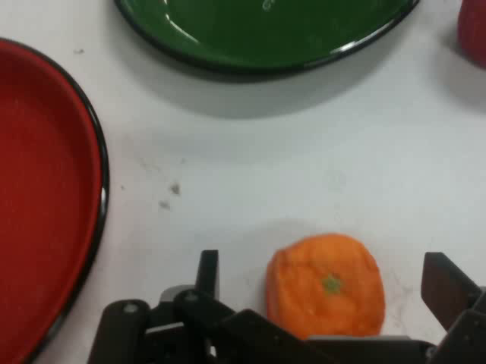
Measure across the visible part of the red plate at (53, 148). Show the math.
Actual size: about 15.6 cm
Opposite edges: (54, 62), (54, 331)
Apparent size = 331 - 62 = 269 px
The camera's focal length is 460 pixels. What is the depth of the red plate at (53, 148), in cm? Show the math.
Depth = focal length * actual size / apparent size = 460 * 15.6 / 269 = 26.7 cm
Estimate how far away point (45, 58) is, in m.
0.282
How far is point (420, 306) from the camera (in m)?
0.233
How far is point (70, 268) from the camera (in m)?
0.249
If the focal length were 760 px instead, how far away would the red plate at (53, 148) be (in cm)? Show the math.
Depth = focal length * actual size / apparent size = 760 * 15.6 / 269 = 44.1 cm
